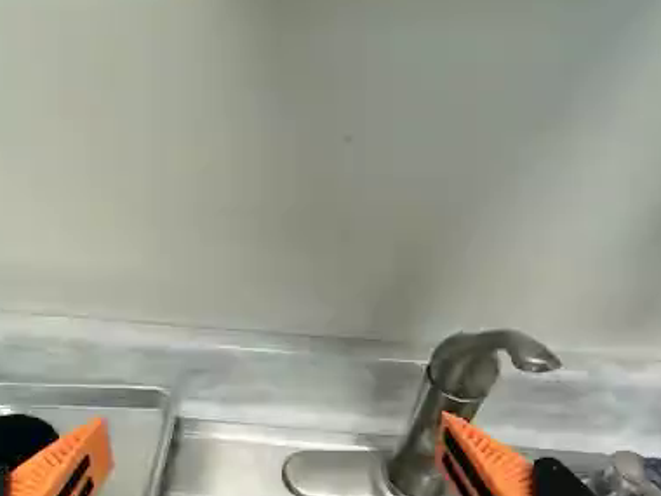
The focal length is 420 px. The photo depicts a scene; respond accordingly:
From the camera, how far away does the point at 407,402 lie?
452mm

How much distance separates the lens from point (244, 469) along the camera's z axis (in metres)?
0.385

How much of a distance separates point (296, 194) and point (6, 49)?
235mm

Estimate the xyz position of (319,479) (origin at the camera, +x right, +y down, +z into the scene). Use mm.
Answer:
(-9, 230, 381)

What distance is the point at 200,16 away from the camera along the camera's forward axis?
0.967 ft

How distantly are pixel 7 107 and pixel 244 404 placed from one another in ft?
1.163

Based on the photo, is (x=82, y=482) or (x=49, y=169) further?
(x=49, y=169)

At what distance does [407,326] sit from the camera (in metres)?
0.435

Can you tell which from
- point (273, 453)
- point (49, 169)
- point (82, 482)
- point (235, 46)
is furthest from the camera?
point (273, 453)

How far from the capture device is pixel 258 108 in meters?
0.325

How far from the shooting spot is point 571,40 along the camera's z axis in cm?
31.6

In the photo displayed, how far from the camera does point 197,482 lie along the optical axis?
0.364m

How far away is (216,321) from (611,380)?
0.414 metres

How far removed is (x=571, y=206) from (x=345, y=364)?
239 mm

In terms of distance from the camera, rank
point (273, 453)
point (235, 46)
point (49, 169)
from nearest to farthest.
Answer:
1. point (235, 46)
2. point (49, 169)
3. point (273, 453)

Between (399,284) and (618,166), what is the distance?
183mm

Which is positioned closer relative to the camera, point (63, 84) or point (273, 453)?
point (63, 84)

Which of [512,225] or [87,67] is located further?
[512,225]

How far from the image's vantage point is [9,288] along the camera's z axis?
1.299 feet

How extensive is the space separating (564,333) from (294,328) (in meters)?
0.273

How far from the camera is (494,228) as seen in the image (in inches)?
15.07

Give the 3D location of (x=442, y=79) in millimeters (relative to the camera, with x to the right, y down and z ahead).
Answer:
(74, -112, 322)

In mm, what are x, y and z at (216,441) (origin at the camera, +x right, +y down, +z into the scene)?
(-122, 207, 407)
